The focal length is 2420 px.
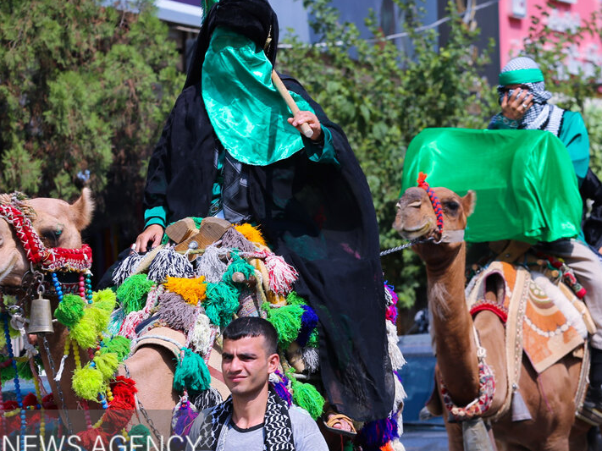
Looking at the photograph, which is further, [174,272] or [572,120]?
[572,120]

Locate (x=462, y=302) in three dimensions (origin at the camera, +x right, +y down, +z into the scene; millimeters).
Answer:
(924, 440, 13795)

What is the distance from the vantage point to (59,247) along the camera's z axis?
9.36 m

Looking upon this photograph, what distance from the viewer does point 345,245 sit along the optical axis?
11.8 metres

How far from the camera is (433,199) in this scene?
1335 cm

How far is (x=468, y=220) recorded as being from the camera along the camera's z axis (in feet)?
52.6

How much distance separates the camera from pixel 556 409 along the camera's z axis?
1538 cm

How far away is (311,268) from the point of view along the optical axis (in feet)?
37.8

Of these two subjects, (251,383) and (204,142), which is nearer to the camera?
(251,383)

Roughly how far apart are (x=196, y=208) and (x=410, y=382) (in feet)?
28.0

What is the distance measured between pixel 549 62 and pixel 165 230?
15624mm

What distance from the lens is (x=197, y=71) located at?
12.2m

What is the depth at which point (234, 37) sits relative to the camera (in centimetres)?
1170

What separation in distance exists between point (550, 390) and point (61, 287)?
6.55 meters

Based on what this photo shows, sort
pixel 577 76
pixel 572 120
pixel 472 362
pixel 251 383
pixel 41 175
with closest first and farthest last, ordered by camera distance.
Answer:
pixel 251 383 < pixel 472 362 < pixel 572 120 < pixel 41 175 < pixel 577 76

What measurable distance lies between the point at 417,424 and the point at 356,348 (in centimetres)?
819

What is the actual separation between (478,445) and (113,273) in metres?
3.58

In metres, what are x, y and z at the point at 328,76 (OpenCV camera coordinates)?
(0.29, -1.56, 25.27)

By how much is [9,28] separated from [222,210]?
7706 mm

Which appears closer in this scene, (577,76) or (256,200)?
(256,200)

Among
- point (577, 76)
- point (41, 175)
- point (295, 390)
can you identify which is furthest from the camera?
point (577, 76)

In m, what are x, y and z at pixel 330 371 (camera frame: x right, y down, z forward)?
(0.14, 0.69, 11.39)

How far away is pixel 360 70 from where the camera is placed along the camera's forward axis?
26370mm
